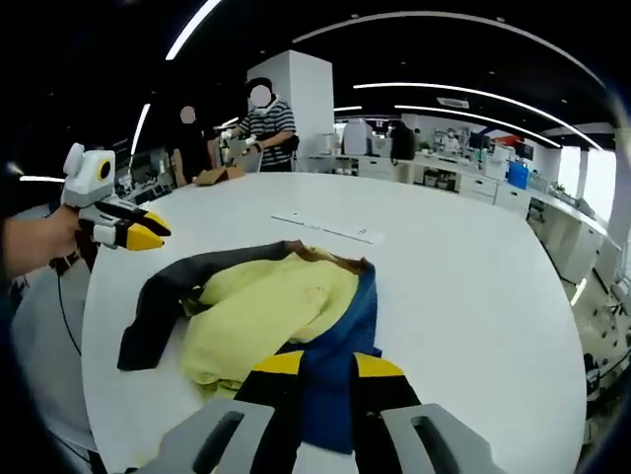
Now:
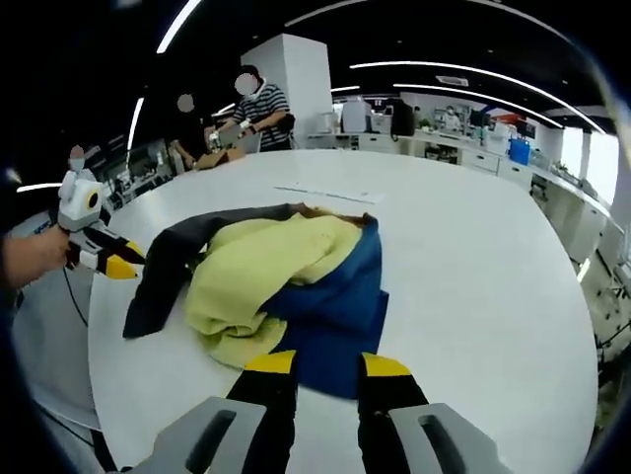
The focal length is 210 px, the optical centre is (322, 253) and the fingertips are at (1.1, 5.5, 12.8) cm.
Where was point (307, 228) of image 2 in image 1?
[302, 279]
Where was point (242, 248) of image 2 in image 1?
[237, 306]
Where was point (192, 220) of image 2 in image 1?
[185, 263]
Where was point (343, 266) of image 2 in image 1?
[338, 325]
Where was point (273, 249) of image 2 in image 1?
[268, 308]
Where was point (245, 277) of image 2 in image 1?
[241, 339]
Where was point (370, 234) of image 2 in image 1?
[366, 286]
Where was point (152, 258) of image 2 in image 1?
[145, 299]
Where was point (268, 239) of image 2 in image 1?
[263, 293]
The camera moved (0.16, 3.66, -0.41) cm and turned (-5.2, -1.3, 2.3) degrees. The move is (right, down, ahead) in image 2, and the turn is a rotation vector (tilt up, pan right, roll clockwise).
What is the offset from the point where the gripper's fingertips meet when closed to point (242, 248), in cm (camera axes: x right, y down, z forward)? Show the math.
Same point in image 1: (237, 306)
Lens distortion: too large to triangulate
Estimated depth ≈ 16.8 cm
Right of the camera ≈ -6.8 cm
Down from the camera ≈ -0.5 cm
Offset = (right, down, depth) - fingertips = (-6.8, -0.5, 16.8) - (1.1, 5.5, 12.8) = (-7.9, -6.0, 4.0) cm
Between the fingers? no
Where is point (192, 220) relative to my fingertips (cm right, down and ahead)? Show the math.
Same point in image 1: (185, 263)
Lens distortion: too large to triangulate
Estimated depth ≈ 20.3 cm
Right of the camera ≈ -14.7 cm
Down from the camera ≈ -3.8 cm
Offset = (right, down, depth) - fingertips = (-14.7, -3.8, 20.3) - (1.1, 5.5, 12.8) = (-15.8, -9.3, 7.5) cm
Between the fingers? no
